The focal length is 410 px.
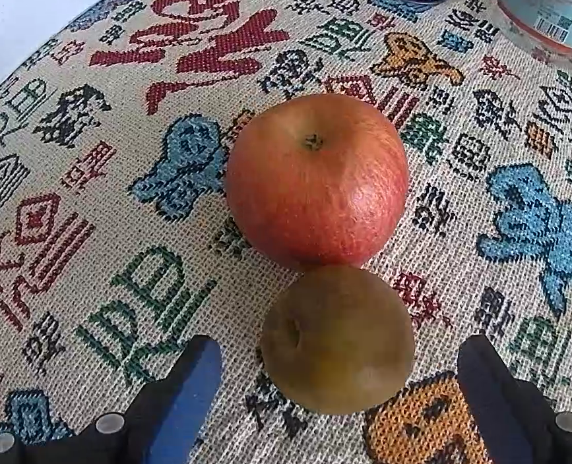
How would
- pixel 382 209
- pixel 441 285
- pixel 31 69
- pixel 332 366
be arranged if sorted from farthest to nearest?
pixel 31 69, pixel 441 285, pixel 382 209, pixel 332 366

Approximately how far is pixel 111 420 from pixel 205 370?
0.105ft

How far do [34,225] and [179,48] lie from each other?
137 millimetres

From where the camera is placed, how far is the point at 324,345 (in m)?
0.106

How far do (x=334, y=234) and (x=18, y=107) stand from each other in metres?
0.227

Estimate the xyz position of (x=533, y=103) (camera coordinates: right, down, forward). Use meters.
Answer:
(0.153, -0.082, 0.212)

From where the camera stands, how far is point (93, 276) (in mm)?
161

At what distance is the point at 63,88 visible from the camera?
219mm

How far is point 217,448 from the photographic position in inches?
5.07

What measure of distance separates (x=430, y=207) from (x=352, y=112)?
0.072 metres

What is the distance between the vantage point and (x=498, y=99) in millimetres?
212

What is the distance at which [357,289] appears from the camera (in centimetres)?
11.2

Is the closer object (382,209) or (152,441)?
(152,441)

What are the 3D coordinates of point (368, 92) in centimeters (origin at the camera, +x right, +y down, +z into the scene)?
(4.4, -7.7, 21.1)

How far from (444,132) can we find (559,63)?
151 millimetres

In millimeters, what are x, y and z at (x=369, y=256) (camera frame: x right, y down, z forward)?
(28, 8, 137)

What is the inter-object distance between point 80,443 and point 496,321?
0.153m

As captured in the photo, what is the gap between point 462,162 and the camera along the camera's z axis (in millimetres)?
188

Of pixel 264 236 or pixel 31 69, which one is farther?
pixel 31 69

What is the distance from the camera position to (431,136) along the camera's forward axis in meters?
0.194

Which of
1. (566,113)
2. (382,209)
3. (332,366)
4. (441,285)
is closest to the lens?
(332,366)

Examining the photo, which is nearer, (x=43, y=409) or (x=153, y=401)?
(x=153, y=401)

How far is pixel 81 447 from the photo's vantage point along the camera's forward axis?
0.221 feet
